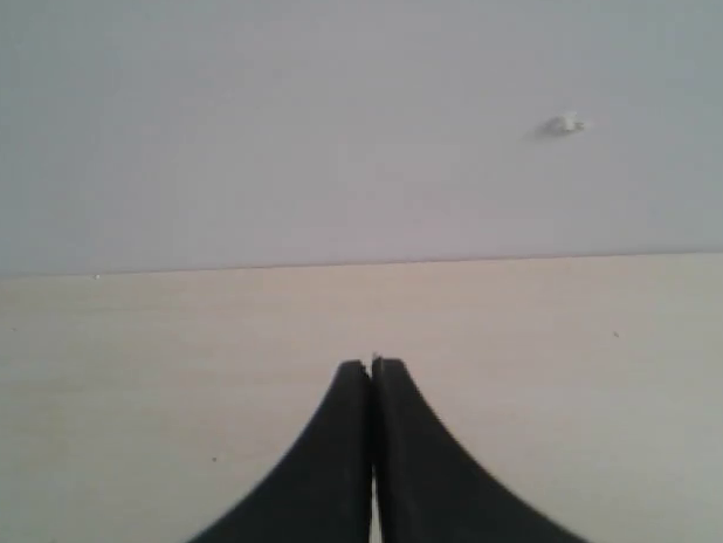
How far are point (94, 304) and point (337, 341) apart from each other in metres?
0.188

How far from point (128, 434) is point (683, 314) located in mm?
390

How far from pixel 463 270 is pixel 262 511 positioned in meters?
0.396

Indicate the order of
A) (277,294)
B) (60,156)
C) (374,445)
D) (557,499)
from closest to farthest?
(374,445) → (557,499) → (60,156) → (277,294)

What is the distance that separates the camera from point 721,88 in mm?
331

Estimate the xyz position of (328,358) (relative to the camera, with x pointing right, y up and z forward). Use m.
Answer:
(-0.023, -0.061, 0.404)

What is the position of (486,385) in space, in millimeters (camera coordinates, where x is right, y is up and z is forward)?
(83, -76, 388)

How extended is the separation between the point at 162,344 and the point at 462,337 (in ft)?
0.703

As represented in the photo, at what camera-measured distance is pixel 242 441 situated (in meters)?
0.367

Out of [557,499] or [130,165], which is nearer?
[557,499]

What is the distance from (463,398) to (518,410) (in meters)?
0.035

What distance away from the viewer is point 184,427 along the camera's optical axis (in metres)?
0.374

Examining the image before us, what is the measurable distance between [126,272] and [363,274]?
0.618 ft

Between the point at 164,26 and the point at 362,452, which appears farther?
the point at 164,26

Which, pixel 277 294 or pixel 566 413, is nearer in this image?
pixel 566 413

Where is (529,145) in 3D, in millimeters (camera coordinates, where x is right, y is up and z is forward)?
(107, 80, 365)

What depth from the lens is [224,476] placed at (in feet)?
1.159

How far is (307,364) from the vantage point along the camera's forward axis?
401mm

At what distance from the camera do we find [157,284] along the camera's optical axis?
1.482 ft

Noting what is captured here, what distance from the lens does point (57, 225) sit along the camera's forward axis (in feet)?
1.373

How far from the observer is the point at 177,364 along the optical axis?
40.4 cm

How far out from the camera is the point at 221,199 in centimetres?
40.0

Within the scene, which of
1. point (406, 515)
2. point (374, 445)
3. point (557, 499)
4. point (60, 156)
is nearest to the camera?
point (406, 515)
